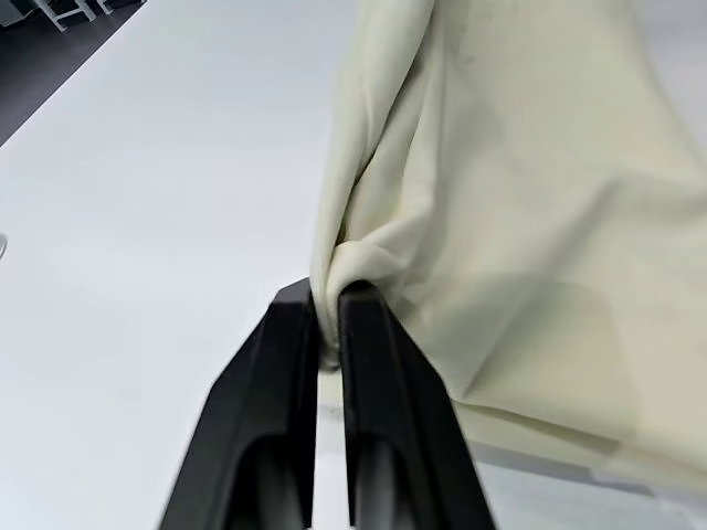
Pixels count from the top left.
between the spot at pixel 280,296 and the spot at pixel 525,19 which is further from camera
The spot at pixel 525,19
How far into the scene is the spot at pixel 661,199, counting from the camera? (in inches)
Approx. 6.2 inches
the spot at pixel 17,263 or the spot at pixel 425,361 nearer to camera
The spot at pixel 425,361
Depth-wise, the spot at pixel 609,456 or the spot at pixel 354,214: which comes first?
The spot at pixel 354,214
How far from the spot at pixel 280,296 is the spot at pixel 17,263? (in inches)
Approx. 12.9 inches
